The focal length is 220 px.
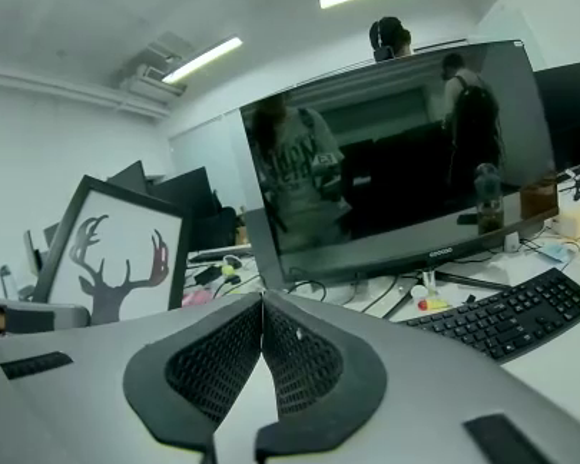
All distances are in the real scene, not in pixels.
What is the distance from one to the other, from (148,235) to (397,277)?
46.2 centimetres

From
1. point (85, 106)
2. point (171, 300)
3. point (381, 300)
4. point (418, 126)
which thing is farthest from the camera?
point (85, 106)

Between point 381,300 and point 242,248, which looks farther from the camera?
point 242,248

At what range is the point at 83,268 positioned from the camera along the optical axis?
0.169 m

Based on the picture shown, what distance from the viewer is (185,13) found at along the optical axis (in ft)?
5.418

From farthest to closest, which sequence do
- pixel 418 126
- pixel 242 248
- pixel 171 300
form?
pixel 242 248 > pixel 418 126 > pixel 171 300

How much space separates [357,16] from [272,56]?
1355 millimetres

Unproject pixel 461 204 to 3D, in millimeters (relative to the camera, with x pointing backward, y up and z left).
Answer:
(-338, 37, -307)

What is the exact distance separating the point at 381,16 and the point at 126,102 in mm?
3854

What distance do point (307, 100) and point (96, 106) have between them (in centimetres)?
364.6

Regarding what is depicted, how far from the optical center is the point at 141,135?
279.2 centimetres

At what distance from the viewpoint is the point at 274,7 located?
6.714 ft

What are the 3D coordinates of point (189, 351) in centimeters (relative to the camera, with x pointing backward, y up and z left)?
(-6.6, -4.2, 3.2)

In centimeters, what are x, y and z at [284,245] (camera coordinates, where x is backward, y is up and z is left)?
(-42.6, -2.7, 1.1)

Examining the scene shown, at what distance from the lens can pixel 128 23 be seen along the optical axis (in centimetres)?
139.9

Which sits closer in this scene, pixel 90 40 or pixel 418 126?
pixel 418 126

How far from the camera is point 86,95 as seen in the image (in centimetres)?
164.6

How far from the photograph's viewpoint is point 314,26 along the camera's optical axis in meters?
2.176

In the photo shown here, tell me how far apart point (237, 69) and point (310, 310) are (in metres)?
3.546

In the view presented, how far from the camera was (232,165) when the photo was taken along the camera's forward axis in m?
3.022

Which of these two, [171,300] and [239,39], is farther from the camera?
[239,39]

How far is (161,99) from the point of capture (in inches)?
107.62

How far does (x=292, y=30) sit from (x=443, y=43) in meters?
2.138
